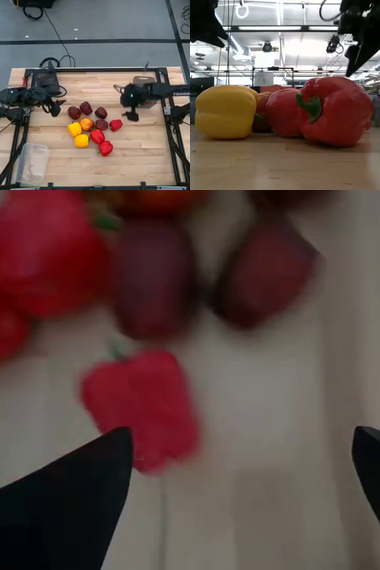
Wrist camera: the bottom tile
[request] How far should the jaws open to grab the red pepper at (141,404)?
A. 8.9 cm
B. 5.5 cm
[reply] B
